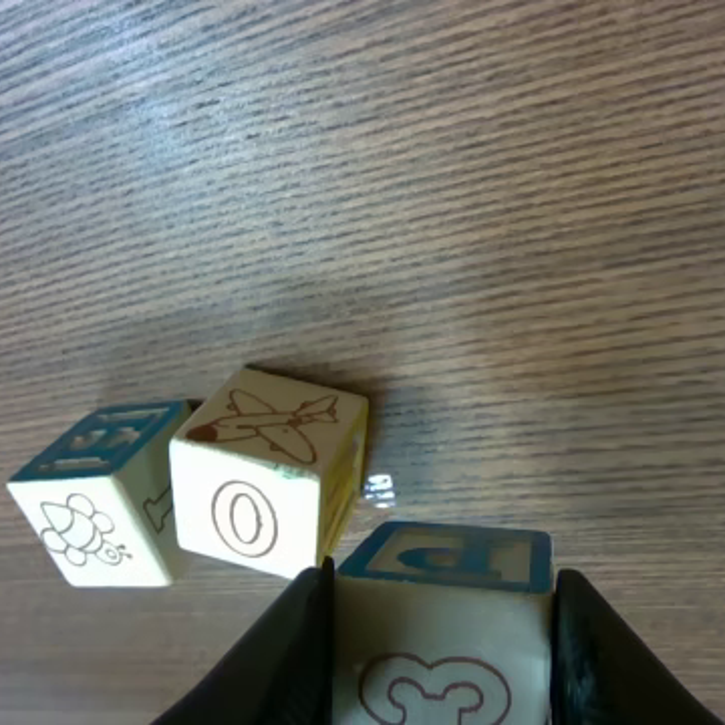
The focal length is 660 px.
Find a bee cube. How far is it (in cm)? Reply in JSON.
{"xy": [93, 486], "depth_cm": 13.1}
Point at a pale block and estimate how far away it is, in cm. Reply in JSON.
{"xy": [442, 611], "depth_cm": 8.3}
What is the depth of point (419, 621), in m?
0.08
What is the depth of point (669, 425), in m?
0.13
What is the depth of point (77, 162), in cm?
13.3
